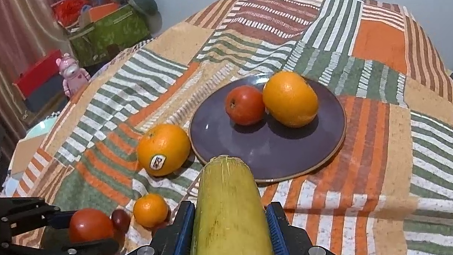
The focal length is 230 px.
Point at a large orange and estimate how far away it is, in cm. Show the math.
Position in the image: (288, 97)
Edge pixels: (271, 115), (308, 84)
Apparent span = √((308 - 271)² + (115 - 84)²) = 48 px
True span ≈ 5.4 cm
Depth = focal length · true span / apparent span = 230 · 5.4 / 48 = 25.9 cm
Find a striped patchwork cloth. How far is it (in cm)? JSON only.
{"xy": [411, 224], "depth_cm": 16.5}
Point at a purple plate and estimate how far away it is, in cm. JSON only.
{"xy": [277, 153], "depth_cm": 25.4}
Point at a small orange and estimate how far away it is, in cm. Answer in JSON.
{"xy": [151, 209], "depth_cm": 20.2}
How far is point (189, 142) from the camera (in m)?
0.265
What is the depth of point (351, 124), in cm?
26.2
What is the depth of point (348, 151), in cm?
23.3
